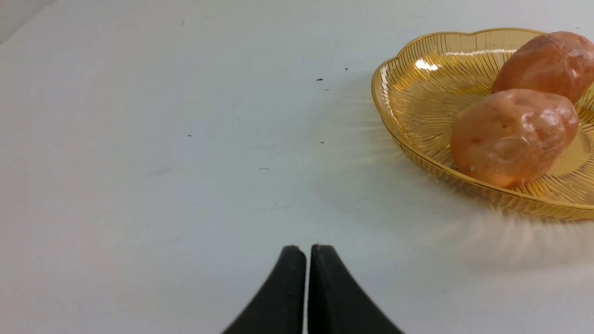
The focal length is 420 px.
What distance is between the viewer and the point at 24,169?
1.064ft

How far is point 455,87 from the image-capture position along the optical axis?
39.5 centimetres

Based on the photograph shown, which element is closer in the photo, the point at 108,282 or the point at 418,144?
the point at 108,282

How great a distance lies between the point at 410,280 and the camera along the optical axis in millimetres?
255

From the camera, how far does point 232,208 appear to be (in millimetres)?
296

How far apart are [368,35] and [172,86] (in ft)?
0.787

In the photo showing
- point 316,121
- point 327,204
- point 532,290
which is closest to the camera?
point 532,290

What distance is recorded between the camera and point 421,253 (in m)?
0.269

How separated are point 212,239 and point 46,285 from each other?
0.100m

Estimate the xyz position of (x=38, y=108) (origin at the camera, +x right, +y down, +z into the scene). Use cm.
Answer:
(-23.8, -5.8, 38.4)

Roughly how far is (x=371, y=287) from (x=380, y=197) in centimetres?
7.7

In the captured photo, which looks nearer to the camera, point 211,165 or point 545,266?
point 545,266

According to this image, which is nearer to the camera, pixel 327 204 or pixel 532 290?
pixel 532 290

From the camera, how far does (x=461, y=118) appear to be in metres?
0.298

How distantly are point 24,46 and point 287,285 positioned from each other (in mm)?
520

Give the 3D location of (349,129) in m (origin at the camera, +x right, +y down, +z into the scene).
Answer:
(0.044, -0.038, 0.367)

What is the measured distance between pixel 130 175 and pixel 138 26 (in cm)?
27.4

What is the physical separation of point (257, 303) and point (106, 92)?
1.255ft

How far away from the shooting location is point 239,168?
1.079 ft

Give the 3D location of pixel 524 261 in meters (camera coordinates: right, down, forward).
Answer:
(0.142, 0.056, 0.266)

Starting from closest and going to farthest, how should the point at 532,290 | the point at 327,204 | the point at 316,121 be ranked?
the point at 532,290, the point at 327,204, the point at 316,121

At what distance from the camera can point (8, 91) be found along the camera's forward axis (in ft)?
1.332

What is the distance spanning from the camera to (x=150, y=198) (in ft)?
0.995
